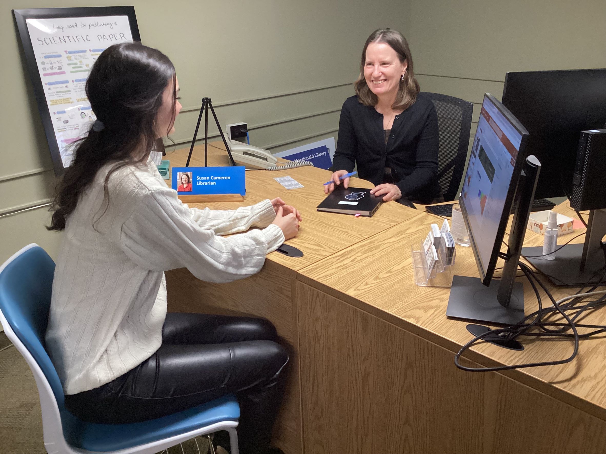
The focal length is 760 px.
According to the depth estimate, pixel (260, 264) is 1.9 meters from the camera.
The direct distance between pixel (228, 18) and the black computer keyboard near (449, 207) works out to 1.4 meters.
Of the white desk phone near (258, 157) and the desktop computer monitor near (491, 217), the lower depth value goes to the desktop computer monitor.
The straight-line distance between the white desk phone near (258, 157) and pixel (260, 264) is 0.8 meters.
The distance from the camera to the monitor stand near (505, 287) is 1.7 meters.
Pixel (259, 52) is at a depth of 3.2 meters.
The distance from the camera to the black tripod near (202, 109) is 2.5 meters.
